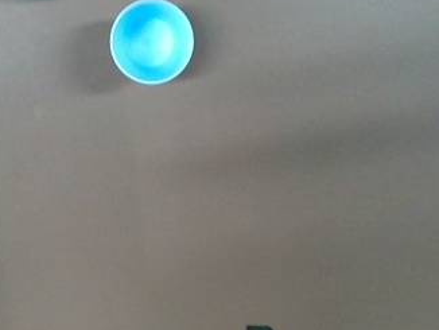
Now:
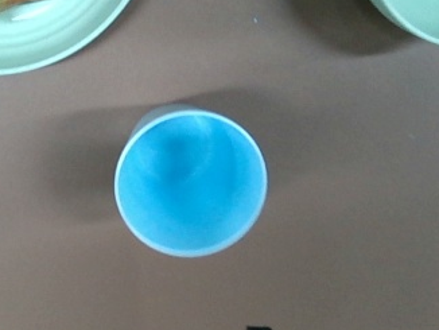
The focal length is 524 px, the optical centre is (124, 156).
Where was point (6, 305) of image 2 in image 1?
[47, 151]
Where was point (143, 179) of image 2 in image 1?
[130, 62]
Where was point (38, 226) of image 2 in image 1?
[67, 97]
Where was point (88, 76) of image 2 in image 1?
[96, 0]
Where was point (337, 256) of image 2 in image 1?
[258, 115]
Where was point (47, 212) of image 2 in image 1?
[73, 87]
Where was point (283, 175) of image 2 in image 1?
[218, 61]
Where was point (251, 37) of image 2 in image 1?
out of view
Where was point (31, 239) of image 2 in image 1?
[63, 105]
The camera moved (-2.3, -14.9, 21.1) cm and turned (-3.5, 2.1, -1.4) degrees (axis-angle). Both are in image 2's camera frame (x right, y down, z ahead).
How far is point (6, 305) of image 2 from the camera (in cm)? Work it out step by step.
Match in image 1: (47, 151)
Lens distortion: small
With the camera's turn undone = (47, 151) rotated by (3.5, -2.1, 1.4) degrees = (28, 117)
Shift in y = 117 − 305 = -188 px
Pixels from centre = 117 − 156 = -39 px
Depth = (focal length × move down − pixels from centre × move ahead) / shift = (524 × (-14.9) − (-39) × 21.1) / (-188) = (-7807.6 − (-822.9)) / (-188) = -6984.7 / (-188) = 37.2 cm
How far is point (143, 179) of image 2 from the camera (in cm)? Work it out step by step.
Match in image 1: (130, 62)
Lens distortion: small
With the camera's turn undone = (130, 62) rotated by (3.5, -2.1, 1.4) degrees = (113, 28)
Shift in y = 28 − 179 = -151 px
Pixels from centre = 28 − 156 = -128 px
Depth = (focal length × move down − pixels from centre × move ahead) / shift = (524 × (-14.9) − (-128) × 21.1) / (-151) = (-7807.6 − (-2700.8)) / (-151) = -5106.8 / (-151) = 33.8 cm
